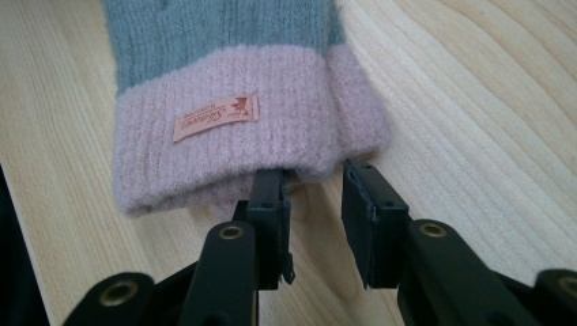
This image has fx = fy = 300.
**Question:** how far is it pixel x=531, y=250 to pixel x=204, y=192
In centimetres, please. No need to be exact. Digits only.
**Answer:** 12

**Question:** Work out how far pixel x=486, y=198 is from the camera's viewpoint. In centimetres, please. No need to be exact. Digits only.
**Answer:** 12

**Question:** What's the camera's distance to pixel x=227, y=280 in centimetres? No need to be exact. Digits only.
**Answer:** 5

